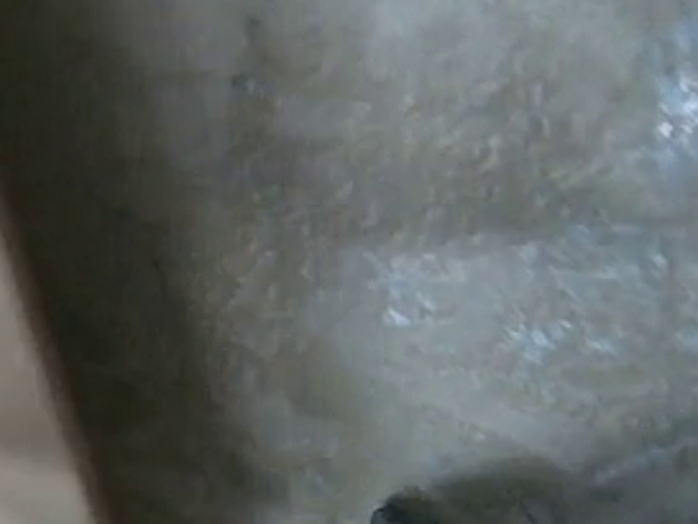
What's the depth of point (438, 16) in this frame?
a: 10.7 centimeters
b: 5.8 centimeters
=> a
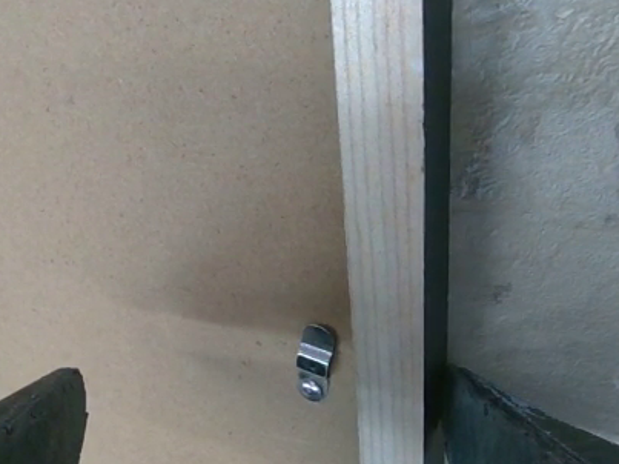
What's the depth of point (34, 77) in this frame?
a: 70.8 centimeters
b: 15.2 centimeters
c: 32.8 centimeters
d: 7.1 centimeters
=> b
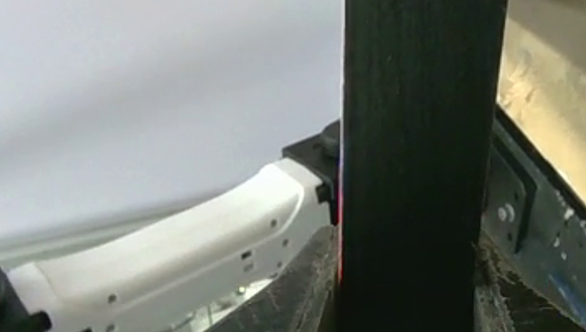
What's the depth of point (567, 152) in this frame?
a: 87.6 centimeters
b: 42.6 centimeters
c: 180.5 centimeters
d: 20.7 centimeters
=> b
